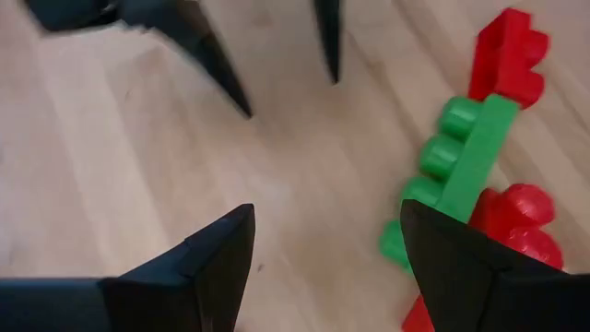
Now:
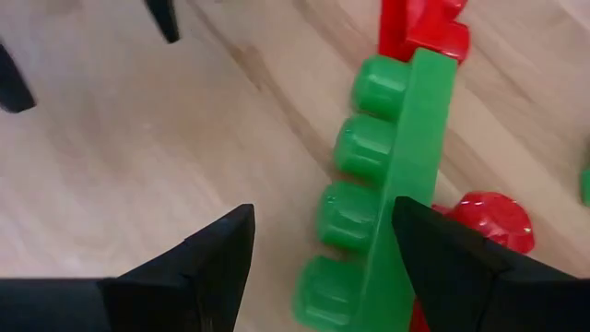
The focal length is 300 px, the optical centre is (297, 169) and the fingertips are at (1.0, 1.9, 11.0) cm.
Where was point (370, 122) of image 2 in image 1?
[446, 139]
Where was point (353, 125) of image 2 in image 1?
[435, 140]
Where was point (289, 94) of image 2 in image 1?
[401, 98]
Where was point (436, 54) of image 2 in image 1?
[503, 100]
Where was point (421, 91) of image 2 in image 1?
[485, 125]
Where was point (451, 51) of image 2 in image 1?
[523, 94]
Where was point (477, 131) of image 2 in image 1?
[535, 145]
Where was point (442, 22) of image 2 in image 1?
[521, 71]
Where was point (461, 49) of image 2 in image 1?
[534, 92]
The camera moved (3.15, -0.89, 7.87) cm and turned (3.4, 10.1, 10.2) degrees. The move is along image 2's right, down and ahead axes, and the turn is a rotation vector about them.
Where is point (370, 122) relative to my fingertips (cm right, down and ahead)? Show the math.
Same point in image 1: (446, 139)
Lens distortion: too large to triangulate
Depth: about 11.5 cm
Right of the camera = (x - centre x) * depth / focal length = (370 - 297) * 11.5 / 300 = 2.8 cm
Down from the camera = (y - centre y) * depth / focal length = (122 - 169) * 11.5 / 300 = -1.8 cm
From the fingertips = (right, down, depth) - fingertips = (2.8, -1.8, 11.5) - (1.0, 1.9, 11.0) = (1.8, -3.7, 0.5) cm
If I closed now, would that point be between the fingertips? no
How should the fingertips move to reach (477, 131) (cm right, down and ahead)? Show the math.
Same point in image 1: (535, 145)
Lens distortion: small, but the point shifts too little to triangulate reliably
Depth: about 14.3 cm
Right of the camera = (x - centre x) * depth / focal length = (477 - 297) * 14.3 / 300 = 8.6 cm
Down from the camera = (y - centre y) * depth / focal length = (131 - 169) * 14.3 / 300 = -1.8 cm
From the fingertips = (right, down, depth) - fingertips = (8.6, -1.8, 14.3) - (1.0, 1.9, 11.0) = (7.6, -3.7, 3.3) cm
If I closed now, would that point be between the fingertips? no
